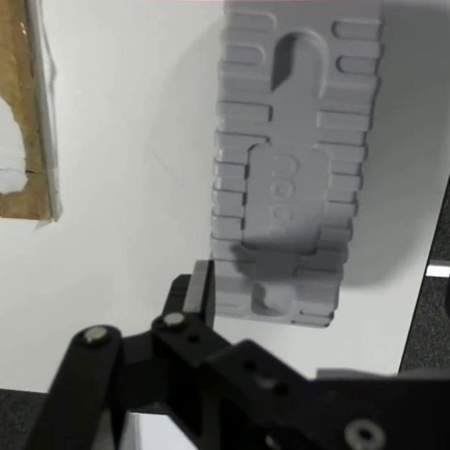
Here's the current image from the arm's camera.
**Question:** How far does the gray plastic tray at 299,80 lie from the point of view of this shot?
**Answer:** about 5.5 inches

